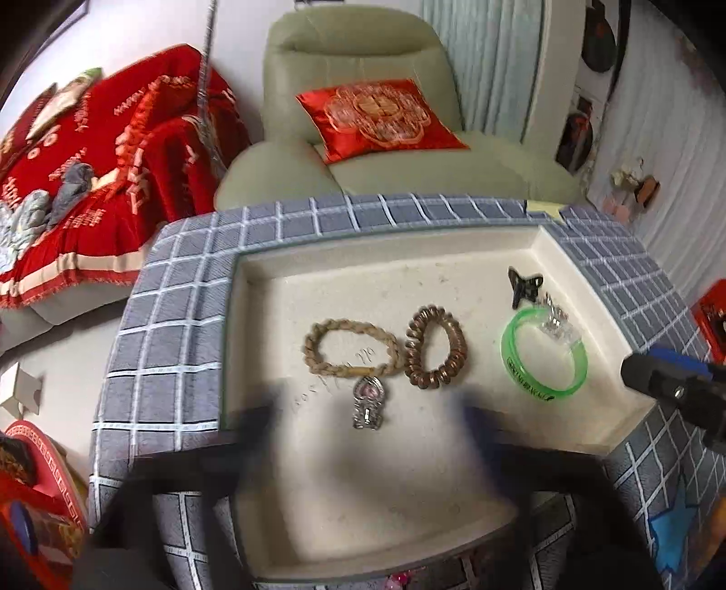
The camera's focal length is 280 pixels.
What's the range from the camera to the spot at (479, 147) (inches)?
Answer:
About 28.2 inches from the camera.
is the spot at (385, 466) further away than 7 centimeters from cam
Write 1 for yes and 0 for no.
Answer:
1
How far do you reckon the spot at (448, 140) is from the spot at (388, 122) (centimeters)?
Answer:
Just about 18.4 centimeters.
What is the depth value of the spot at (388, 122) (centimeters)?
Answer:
It's 64.1 centimeters away.
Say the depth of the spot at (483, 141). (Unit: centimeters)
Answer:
Depth: 75.3 centimeters.
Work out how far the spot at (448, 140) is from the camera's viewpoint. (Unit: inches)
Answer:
Estimated at 26.8 inches.
